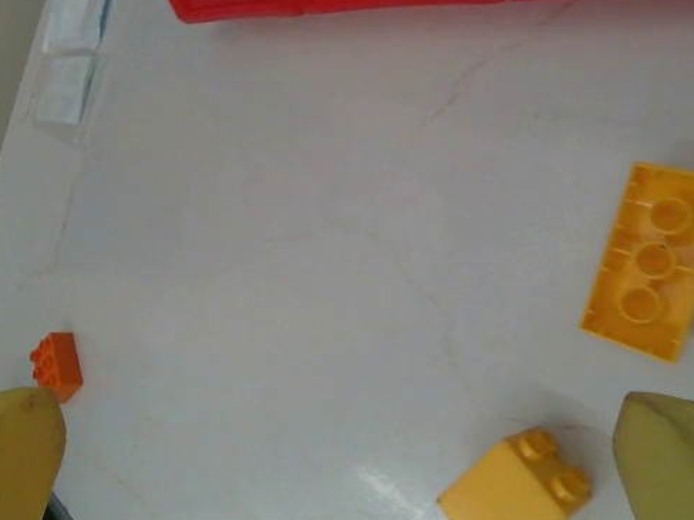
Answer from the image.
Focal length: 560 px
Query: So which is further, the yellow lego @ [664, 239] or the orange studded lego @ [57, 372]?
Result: orange studded lego
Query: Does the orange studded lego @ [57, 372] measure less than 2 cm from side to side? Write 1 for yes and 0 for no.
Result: 0
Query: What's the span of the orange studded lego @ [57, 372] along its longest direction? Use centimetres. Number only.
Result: 5.5
